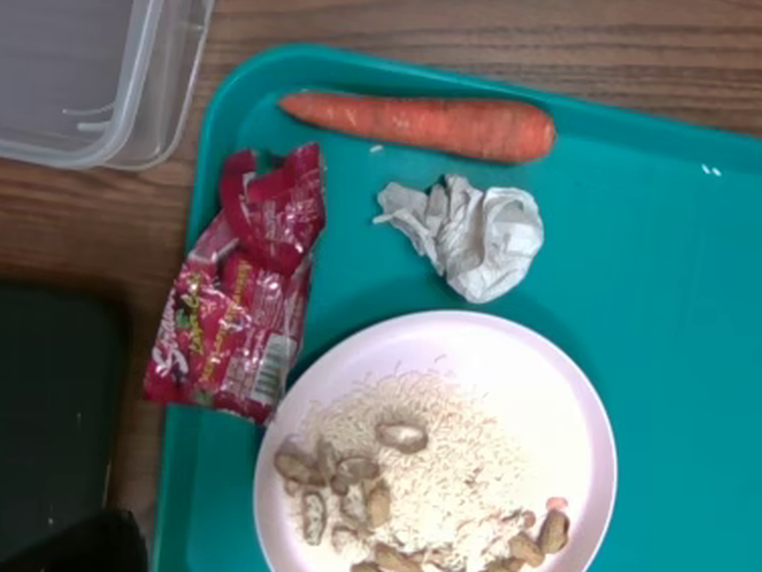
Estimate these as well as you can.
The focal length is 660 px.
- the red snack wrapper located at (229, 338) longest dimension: 4 inches.
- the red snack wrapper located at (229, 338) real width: 2 inches.
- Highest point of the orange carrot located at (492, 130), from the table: 1 inch.
